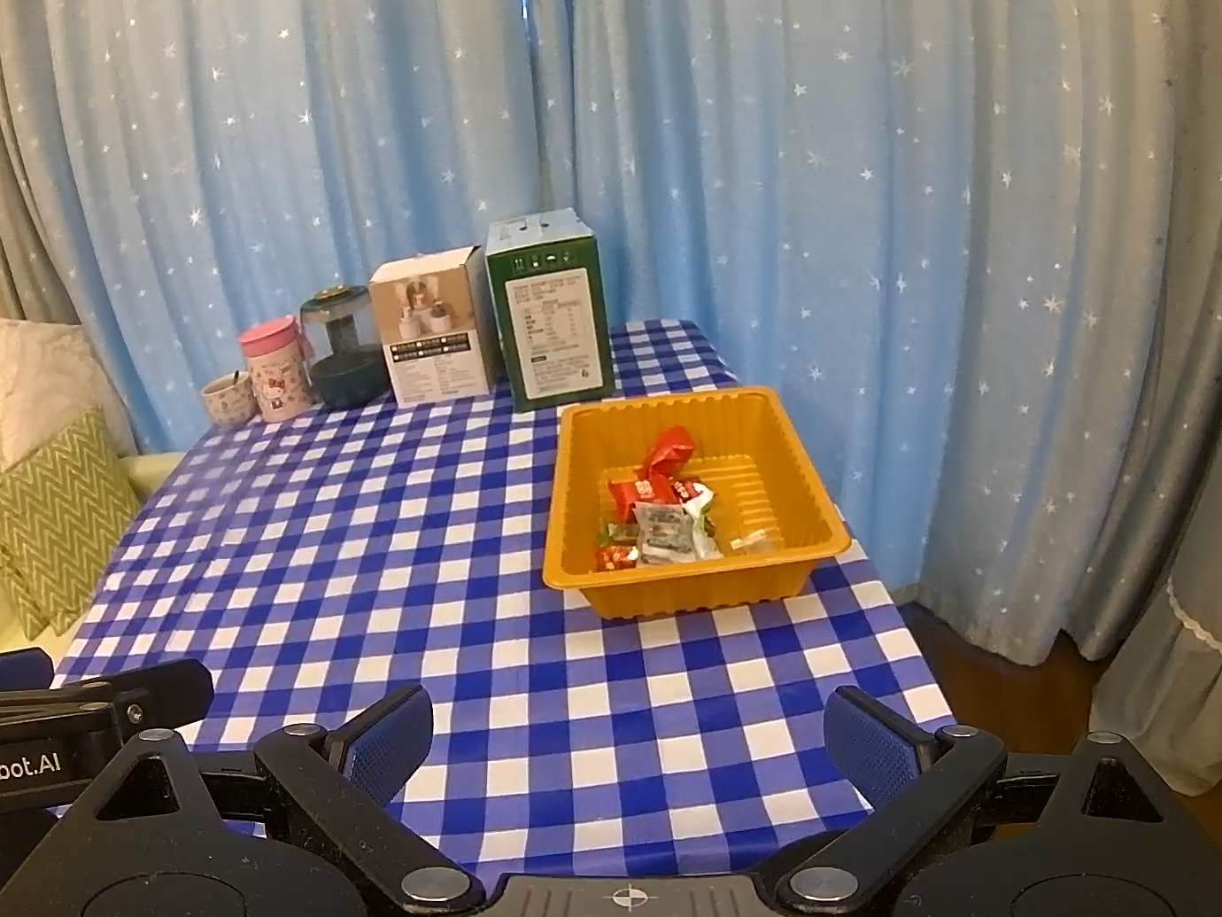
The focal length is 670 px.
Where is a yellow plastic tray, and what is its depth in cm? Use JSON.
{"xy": [761, 475], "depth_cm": 62.7}
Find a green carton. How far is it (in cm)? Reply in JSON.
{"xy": [544, 267], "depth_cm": 69.4}
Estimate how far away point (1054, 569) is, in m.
1.117
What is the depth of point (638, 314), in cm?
102.0
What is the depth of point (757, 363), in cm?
108.7
